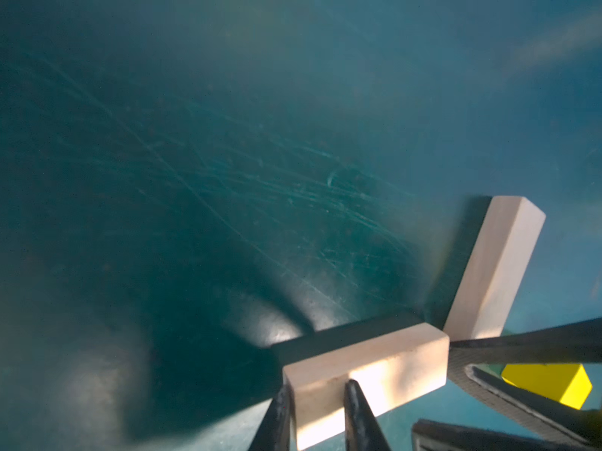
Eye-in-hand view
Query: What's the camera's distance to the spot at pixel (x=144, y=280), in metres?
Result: 0.076 m
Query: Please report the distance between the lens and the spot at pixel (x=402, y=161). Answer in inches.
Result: 4.1 in
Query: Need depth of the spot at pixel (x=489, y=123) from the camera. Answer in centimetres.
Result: 11.9 cm
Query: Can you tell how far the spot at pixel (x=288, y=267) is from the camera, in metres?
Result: 0.091 m
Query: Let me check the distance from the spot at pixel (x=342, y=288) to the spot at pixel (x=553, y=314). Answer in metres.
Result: 0.178 m
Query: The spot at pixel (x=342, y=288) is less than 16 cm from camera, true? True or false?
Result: True
